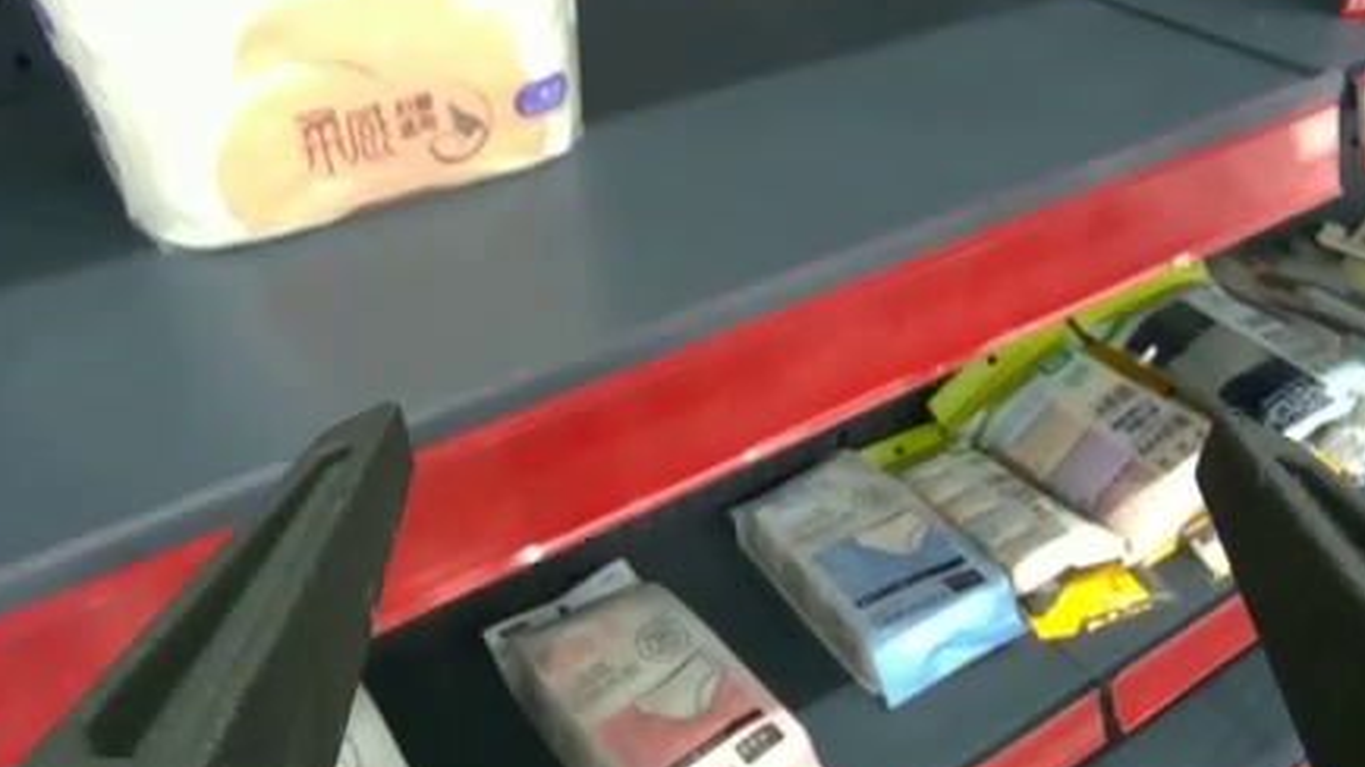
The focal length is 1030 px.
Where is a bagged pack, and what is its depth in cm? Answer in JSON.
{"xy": [319, 51], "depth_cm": 31.8}
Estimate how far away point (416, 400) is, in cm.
27.9
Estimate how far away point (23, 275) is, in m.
0.337
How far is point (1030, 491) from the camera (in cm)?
79.5
